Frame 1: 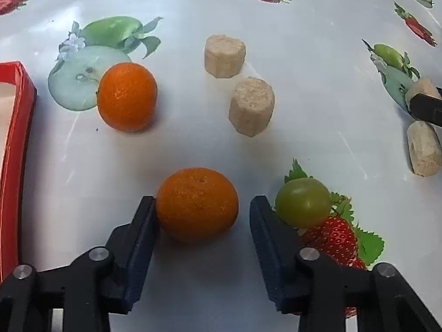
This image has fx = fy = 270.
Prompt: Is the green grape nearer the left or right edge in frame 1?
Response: Right.

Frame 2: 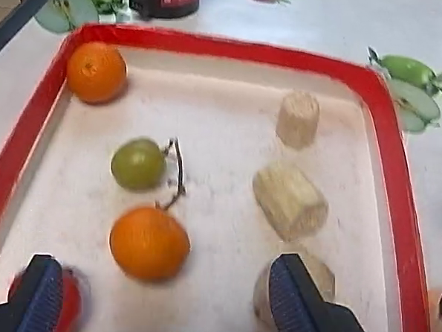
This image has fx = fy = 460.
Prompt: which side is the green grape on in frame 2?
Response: Left.

